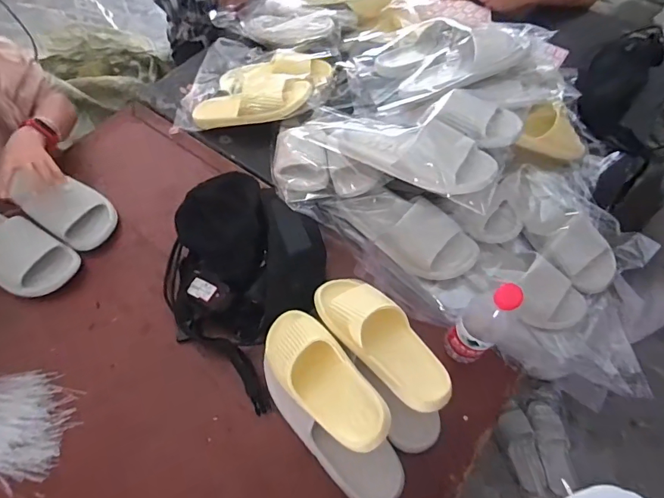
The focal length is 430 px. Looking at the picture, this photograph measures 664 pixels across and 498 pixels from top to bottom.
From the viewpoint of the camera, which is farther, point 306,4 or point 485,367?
point 306,4

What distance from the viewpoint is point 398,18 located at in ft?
3.450

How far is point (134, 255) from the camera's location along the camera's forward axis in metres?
0.819

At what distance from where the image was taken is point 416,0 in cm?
110.3

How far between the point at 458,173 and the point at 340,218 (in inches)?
9.79

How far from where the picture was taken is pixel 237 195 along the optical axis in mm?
722

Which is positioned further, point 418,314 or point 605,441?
point 605,441

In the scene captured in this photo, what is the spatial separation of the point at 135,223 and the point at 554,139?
2.736 feet

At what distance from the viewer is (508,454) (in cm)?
136.3

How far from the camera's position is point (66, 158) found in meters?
1.000

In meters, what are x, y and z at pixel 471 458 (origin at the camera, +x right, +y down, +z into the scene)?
(0.211, 0.317, 0.650)

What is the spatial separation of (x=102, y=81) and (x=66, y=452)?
118.0 centimetres

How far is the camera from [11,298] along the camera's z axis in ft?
2.496

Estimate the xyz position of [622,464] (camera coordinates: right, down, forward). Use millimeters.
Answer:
(968, 720, 1429)

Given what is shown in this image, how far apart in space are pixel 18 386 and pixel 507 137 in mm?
890

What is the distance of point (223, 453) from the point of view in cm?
64.3

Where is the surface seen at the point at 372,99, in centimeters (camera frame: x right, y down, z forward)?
(8.2, -30.4, 86.9)

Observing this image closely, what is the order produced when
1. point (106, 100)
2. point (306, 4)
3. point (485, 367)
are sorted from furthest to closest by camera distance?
point (106, 100) > point (306, 4) > point (485, 367)

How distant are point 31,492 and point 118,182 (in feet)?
1.851

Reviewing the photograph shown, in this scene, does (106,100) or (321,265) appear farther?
(106,100)

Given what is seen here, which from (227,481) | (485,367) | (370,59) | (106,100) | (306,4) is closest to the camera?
(227,481)

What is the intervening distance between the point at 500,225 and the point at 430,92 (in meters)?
0.278

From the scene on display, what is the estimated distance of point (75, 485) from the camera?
0.621 metres
